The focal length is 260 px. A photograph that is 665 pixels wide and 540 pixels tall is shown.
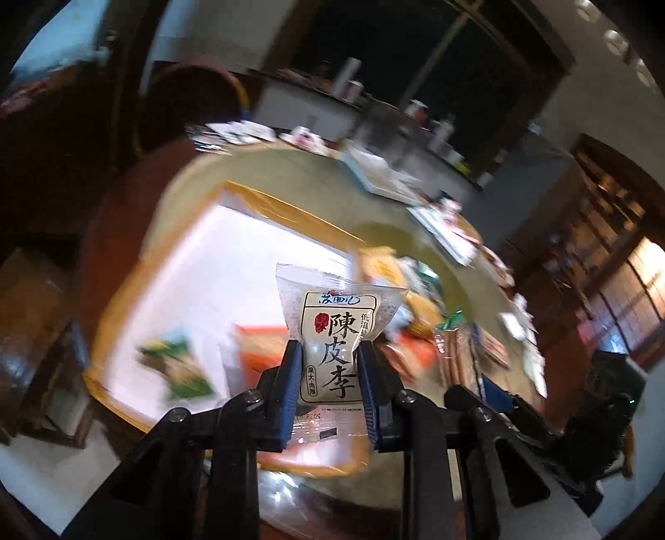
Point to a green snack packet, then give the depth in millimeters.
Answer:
(179,366), 186 millimeters

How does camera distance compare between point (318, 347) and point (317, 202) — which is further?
point (317, 202)

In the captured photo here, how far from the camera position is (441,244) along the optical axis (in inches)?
27.70

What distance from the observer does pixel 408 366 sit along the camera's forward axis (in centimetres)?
28.4

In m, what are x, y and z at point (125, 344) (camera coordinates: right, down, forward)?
(-0.178, 0.055, 0.166)

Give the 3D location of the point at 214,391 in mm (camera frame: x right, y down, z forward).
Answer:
(-98, 95, 189)

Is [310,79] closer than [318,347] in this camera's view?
No

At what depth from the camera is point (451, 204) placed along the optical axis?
2.318 feet

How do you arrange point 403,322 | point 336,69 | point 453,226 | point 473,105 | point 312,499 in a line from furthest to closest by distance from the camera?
point 473,105 → point 336,69 → point 453,226 → point 403,322 → point 312,499

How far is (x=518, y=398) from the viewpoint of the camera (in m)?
0.16

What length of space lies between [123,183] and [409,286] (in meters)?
0.52

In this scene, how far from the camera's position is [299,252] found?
0.36m

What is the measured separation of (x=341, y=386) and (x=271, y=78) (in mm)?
1651

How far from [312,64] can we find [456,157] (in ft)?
3.97

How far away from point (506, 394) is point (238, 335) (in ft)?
0.84

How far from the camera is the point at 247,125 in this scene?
68.0cm

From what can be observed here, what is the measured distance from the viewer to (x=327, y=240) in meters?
0.38

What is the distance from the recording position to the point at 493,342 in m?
0.44
